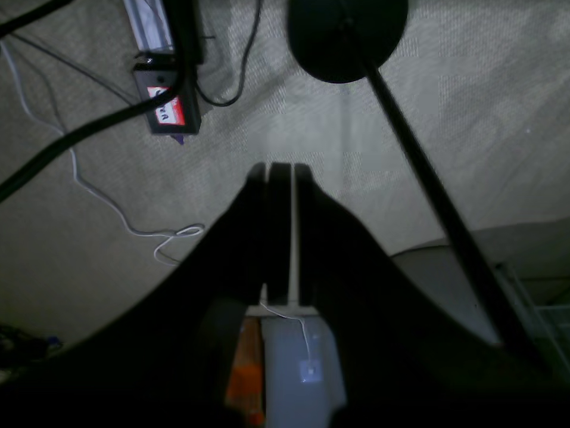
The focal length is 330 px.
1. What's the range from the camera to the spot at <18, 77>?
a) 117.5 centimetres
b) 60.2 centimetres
b
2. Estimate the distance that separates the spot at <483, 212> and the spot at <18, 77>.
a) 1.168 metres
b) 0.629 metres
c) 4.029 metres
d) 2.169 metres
a
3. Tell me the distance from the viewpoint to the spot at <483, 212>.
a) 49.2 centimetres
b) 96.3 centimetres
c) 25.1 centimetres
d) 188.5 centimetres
b
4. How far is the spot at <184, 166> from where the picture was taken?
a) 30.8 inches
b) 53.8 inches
a
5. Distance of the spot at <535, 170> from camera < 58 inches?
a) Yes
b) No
a
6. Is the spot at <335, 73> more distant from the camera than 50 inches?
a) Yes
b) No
b
